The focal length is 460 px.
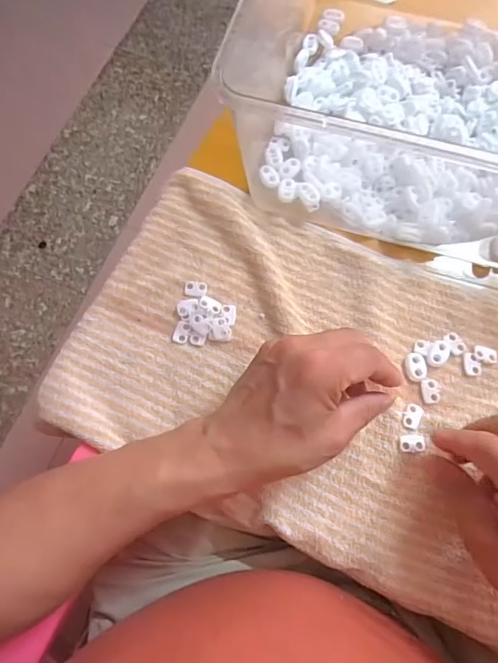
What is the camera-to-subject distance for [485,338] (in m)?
0.37

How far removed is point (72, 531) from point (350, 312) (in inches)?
10.14

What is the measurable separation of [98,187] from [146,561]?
34.10 inches

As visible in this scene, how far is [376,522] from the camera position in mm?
324

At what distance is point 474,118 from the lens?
0.42 meters

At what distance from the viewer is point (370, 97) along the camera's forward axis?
0.43 meters

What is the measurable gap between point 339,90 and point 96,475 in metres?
0.39

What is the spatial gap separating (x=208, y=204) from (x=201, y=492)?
24.6 centimetres

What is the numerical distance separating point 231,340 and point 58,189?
830 mm

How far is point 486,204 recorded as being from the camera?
379 mm

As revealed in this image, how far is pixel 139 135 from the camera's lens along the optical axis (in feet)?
3.50

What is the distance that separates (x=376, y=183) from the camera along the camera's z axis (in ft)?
1.36

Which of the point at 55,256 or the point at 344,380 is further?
the point at 55,256

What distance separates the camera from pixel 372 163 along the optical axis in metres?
0.41

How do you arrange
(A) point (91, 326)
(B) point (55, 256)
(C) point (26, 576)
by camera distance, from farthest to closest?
(B) point (55, 256) → (A) point (91, 326) → (C) point (26, 576)

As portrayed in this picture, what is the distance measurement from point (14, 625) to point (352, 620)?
20.8 centimetres

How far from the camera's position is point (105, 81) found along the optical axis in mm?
1123

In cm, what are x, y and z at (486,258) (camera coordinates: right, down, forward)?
(19.5, -6.0, 38.3)

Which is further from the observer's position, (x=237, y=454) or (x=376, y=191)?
(x=376, y=191)

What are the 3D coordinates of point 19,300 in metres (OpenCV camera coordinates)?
(-0.467, -0.063, 0.926)

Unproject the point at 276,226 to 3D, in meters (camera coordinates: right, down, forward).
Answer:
(0.024, -0.092, 0.405)

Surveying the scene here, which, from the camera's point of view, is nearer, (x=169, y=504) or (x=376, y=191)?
(x=169, y=504)

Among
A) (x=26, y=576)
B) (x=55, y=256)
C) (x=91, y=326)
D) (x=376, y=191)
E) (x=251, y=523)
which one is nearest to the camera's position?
(x=26, y=576)
